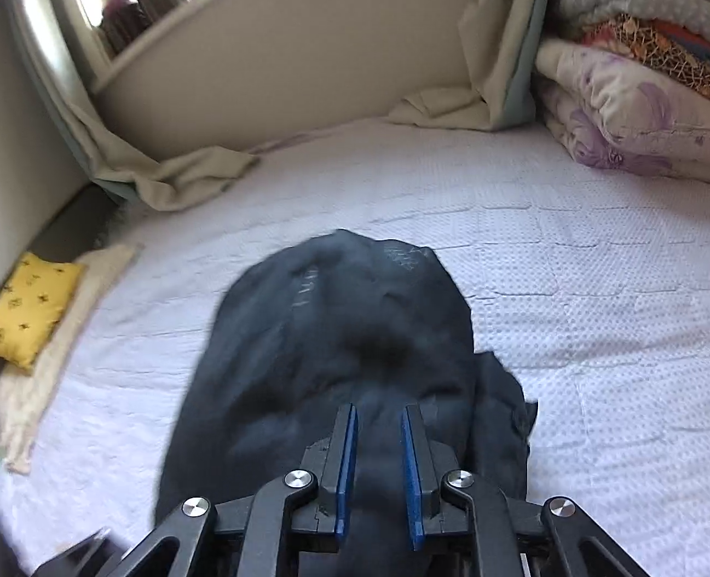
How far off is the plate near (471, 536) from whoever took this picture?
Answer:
I don't see the plate anywhere in the frame.
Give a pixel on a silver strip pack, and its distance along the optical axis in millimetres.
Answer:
The camera can't see the silver strip pack from here.
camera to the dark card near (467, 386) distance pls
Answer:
I don't see a dark card.
